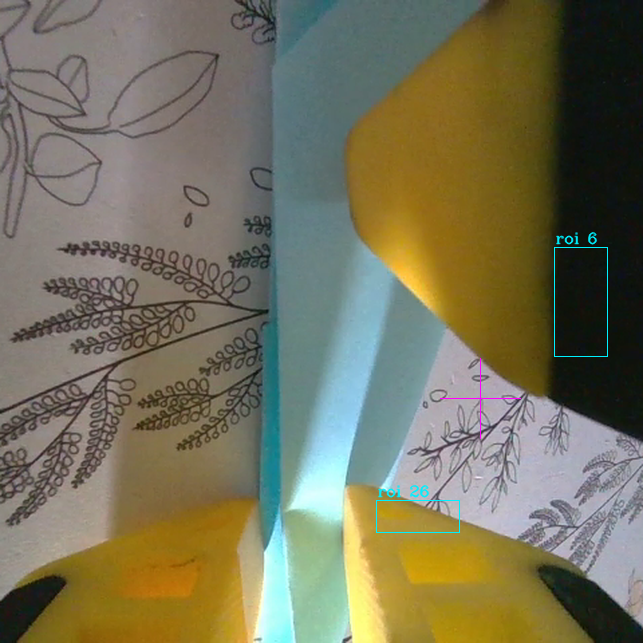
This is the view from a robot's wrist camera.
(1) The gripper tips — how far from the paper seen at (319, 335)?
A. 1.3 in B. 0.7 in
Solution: A. 1.3 in
